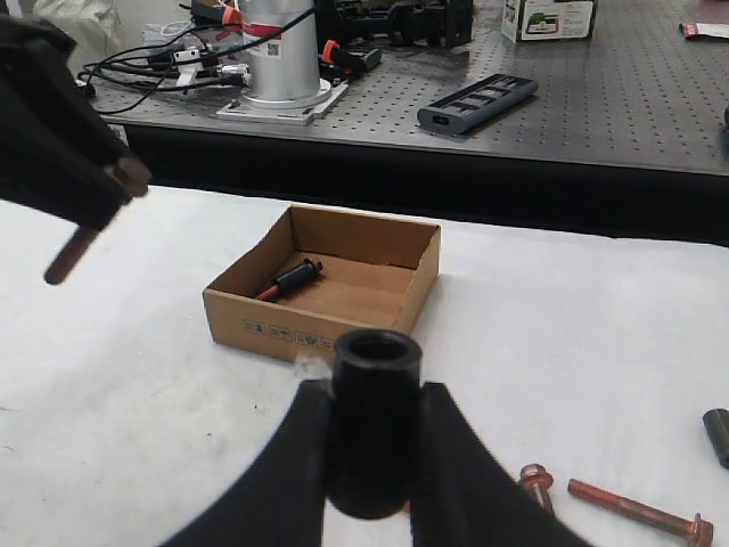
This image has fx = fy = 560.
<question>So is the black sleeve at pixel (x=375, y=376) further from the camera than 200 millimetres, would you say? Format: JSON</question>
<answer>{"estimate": false}</answer>
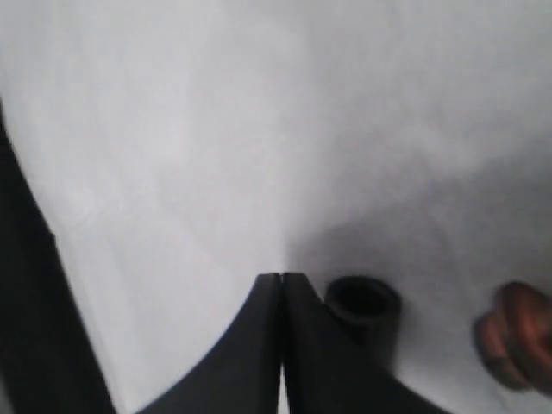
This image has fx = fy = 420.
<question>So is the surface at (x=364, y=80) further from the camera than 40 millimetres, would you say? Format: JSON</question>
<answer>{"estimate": true}</answer>
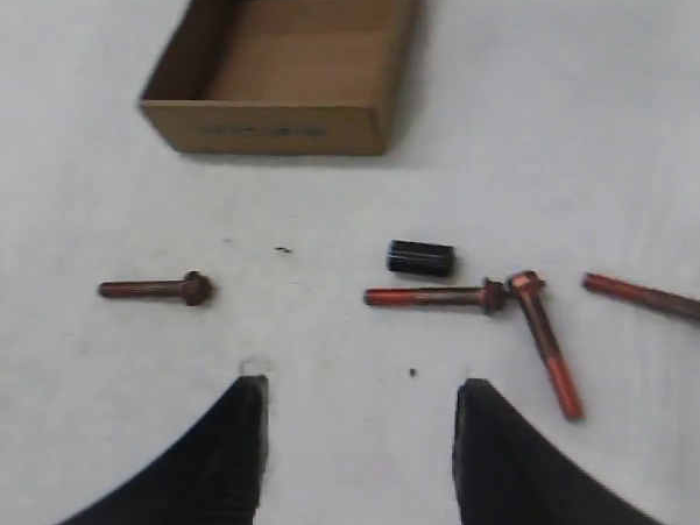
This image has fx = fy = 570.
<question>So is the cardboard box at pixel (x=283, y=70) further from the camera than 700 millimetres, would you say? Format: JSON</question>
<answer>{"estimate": false}</answer>
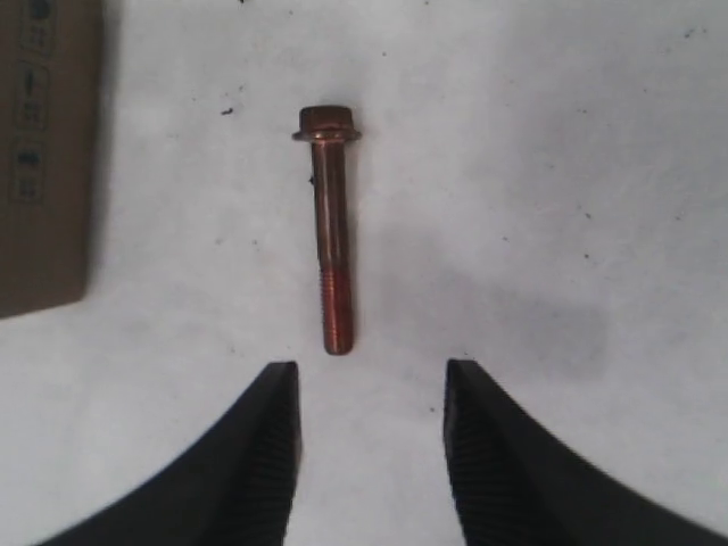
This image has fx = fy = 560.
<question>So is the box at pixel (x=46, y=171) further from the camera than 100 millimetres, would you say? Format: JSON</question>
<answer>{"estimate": true}</answer>
